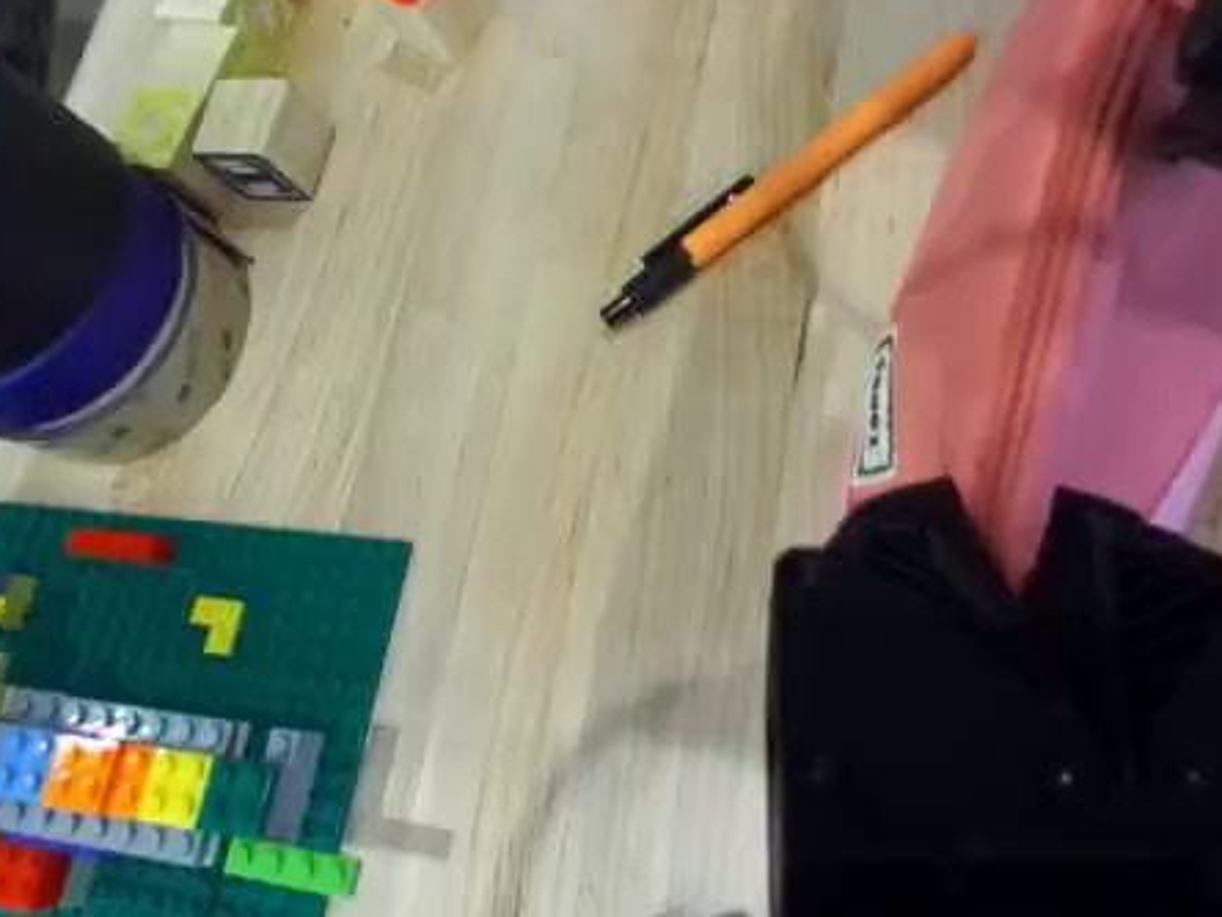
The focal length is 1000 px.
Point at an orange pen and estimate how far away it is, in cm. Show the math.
Location: (758, 199)
Edges: (602, 313), (976, 36)
Size in the image = sqrt((976 - 602)^2 + (313 - 36)^2) = 465 px
True size: about 14.4 cm
Depth = focal length * true size / size in the image = 1000 * 14.4 / 465 = 31.0 cm
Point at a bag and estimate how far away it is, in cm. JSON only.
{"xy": [1099, 271], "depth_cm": 19.2}
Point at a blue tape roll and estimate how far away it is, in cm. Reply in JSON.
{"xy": [59, 381], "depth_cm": 30.1}
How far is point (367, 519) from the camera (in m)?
0.31
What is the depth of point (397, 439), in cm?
31.6
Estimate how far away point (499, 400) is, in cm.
31.3
